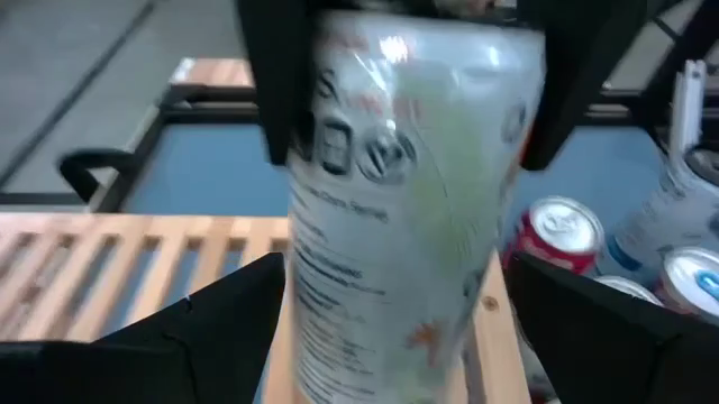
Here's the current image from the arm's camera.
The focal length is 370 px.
> From the camera, how far is the spot at (6, 193)? Roughly is fine. Answer in a sentence.
Seen from the camera, the spot at (6, 193) lies at a depth of 1493 millimetres.
> Need to know the nearer one: the spot at (625, 89) or the spot at (548, 347). Answer in a sentence.
When the spot at (625, 89) and the spot at (548, 347) are compared by distance to the camera, the closer is the spot at (548, 347).
> What is the true 3D distance from the spot at (548, 347) to the spot at (115, 51)? Roughly is fine. Answer in a sentence.
From the spot at (548, 347) to the spot at (115, 51) it is 2874 millimetres.
